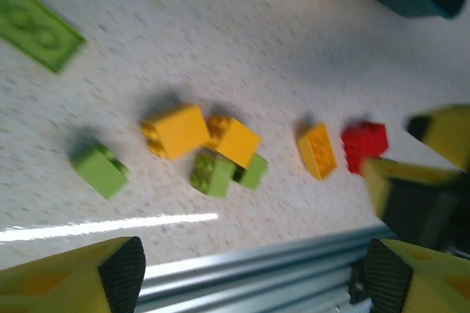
sideways move to the flat green plate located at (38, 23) = 13.6 cm left
jaw tips to the flat green plate forward along the gripper's axis = 13.1 cm
tool-frame up/down offset to the flat green plate = 5.3 cm up
